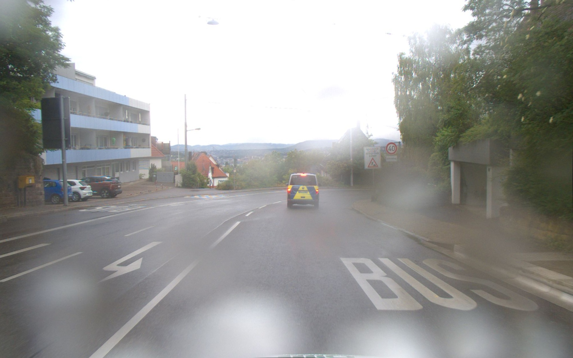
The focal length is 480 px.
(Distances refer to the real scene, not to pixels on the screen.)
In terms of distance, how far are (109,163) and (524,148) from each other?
47600 millimetres

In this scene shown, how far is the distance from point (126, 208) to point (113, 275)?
18.0 m

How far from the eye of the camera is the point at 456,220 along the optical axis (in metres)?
16.8

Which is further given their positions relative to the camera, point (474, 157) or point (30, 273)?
point (474, 157)

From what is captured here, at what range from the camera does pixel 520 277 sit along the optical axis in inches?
305

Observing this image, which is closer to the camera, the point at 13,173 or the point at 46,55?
the point at 46,55

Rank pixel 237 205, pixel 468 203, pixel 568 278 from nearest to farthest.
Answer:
pixel 568 278 → pixel 468 203 → pixel 237 205

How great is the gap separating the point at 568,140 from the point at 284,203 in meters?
21.2

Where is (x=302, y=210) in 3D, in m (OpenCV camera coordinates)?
(0.57, 1.64, 23.88)

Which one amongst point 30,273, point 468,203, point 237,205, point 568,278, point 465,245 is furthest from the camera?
point 237,205

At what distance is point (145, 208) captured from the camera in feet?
82.6

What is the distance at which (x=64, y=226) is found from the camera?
1623cm

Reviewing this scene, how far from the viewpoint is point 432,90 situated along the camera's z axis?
50628 millimetres

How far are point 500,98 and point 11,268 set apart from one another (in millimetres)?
10920

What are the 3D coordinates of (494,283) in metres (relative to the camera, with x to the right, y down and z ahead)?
(3.06, 1.54, 7.22)

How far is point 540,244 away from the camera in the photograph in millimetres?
9737

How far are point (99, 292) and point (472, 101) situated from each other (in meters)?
16.9

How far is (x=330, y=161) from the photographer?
69.1m

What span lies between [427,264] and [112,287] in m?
5.50

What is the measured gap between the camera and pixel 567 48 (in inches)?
341

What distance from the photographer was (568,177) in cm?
971

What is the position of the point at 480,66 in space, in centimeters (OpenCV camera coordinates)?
(433, -239, 1104)

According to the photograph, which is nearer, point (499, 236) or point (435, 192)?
point (499, 236)
